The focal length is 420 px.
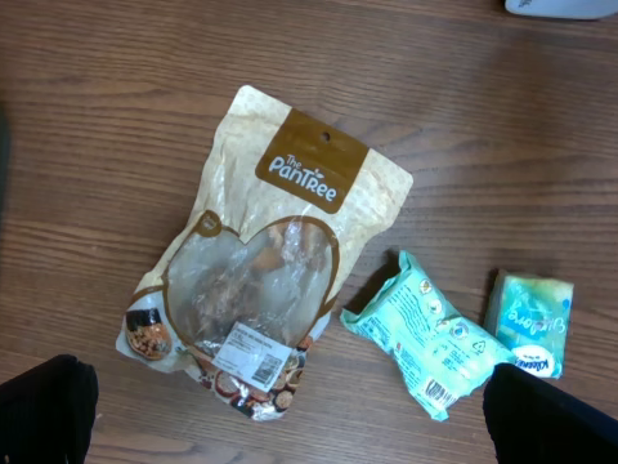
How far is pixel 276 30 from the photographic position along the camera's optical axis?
1.101 ft

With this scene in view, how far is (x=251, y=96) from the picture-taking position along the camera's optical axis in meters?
0.33

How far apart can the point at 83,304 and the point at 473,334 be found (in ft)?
1.02

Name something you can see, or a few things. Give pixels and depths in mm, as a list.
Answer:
- tan Pantree snack bag (259, 258): 311 mm
- small teal tissue pack (532, 324): 314 mm
- teal packet (426, 335): 311 mm

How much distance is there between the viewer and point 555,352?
31.8cm

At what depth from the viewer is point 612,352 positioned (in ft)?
1.14

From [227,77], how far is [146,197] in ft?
0.39

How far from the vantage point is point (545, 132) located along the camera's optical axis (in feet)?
1.12

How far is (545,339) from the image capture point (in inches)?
12.42

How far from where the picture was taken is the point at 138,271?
0.34m

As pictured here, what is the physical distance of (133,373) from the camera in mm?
339

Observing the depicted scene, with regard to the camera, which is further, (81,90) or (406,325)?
(81,90)

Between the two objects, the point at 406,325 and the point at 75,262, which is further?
the point at 75,262

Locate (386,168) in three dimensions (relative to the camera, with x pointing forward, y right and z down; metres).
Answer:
(0.330, 0.060, -0.050)

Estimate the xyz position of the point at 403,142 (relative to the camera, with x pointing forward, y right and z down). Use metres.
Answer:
(0.340, 0.075, -0.072)

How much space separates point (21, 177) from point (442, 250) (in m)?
0.35
